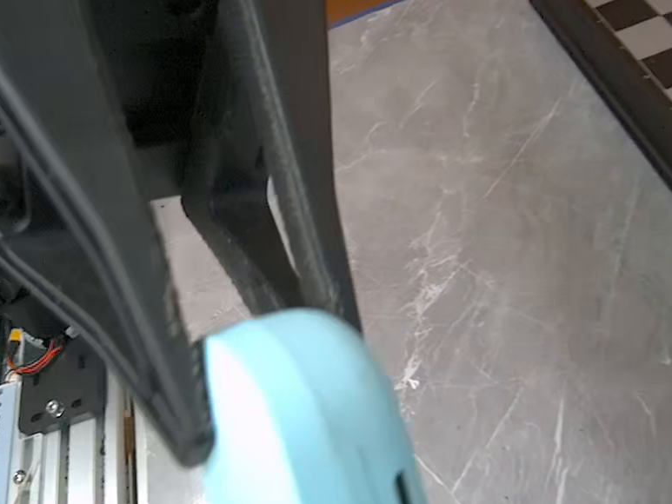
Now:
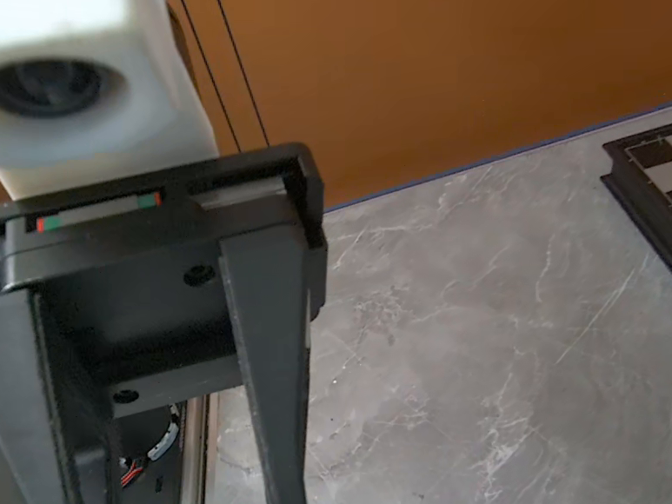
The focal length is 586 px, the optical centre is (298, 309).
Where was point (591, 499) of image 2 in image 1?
[518, 326]
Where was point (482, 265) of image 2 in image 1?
[407, 104]
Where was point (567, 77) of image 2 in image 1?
out of view
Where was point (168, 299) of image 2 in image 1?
moved
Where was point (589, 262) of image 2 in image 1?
[517, 92]
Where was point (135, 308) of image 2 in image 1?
moved
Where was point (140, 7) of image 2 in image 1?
moved
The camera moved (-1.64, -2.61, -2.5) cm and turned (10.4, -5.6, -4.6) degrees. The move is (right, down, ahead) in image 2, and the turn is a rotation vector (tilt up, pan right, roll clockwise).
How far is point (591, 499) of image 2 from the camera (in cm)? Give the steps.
Same point in image 1: (518, 326)
Lens distortion: small, but non-square pixels can throw off triangulation
Depth ≈ 39.3 cm
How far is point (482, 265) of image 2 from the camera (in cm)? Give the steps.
Same point in image 1: (407, 104)
Lens distortion: small, but non-square pixels can throw off triangulation
Depth ≈ 56.5 cm
